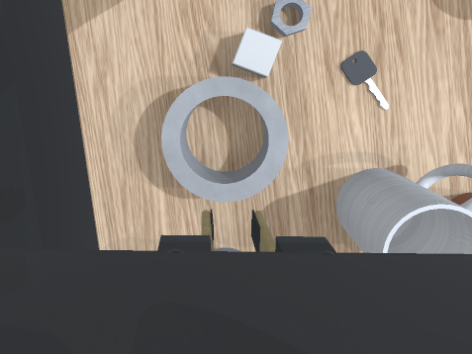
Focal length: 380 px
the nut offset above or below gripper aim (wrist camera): 11.3 centimetres up.
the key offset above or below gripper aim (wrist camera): 5.1 centimetres up.
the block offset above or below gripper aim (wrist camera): 6.9 centimetres up.
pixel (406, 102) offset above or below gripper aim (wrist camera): 2.4 centimetres up.
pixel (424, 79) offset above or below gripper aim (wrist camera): 4.5 centimetres up.
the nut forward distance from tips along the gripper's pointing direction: 22.6 centimetres.
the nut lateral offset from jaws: 7.3 centimetres right.
